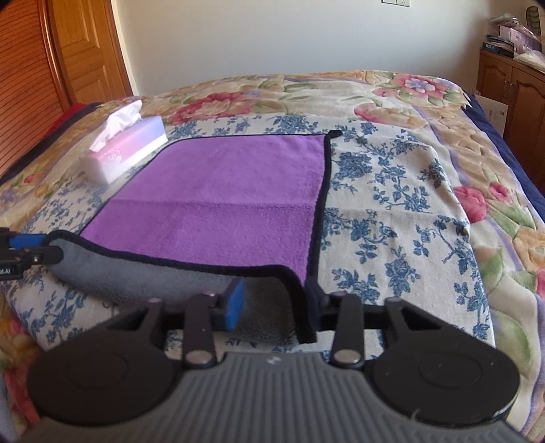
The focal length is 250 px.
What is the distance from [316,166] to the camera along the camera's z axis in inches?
10.89

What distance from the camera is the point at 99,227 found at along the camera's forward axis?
237mm

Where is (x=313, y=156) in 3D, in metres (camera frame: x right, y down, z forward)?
(0.047, -0.080, 0.293)

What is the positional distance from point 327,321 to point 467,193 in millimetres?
292

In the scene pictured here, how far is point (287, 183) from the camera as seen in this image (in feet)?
0.841

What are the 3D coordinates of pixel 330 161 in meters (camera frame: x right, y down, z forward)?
(0.064, -0.072, 0.282)

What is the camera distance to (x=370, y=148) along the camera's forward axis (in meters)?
0.309

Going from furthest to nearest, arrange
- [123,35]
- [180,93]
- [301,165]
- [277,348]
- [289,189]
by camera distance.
1. [123,35]
2. [180,93]
3. [301,165]
4. [289,189]
5. [277,348]

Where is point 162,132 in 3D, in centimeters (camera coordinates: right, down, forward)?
(-19.4, -15.7, 38.8)

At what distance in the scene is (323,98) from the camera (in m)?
0.532

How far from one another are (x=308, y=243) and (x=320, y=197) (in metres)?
0.055

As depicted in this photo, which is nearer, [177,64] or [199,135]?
[199,135]

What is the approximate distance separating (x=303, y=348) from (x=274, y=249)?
0.278ft

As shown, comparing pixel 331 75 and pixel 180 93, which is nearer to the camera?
pixel 331 75

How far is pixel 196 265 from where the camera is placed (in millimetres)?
169

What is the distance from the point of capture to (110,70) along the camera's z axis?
1.196 metres

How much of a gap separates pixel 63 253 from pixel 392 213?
0.990ft

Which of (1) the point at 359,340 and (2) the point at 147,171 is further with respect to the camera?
(2) the point at 147,171

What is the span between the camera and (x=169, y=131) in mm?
442

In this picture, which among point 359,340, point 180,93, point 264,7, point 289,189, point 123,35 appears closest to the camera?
point 359,340

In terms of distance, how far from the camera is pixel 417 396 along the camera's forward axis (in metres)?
0.037

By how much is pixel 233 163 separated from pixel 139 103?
0.779 feet

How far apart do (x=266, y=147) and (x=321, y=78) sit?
0.462m
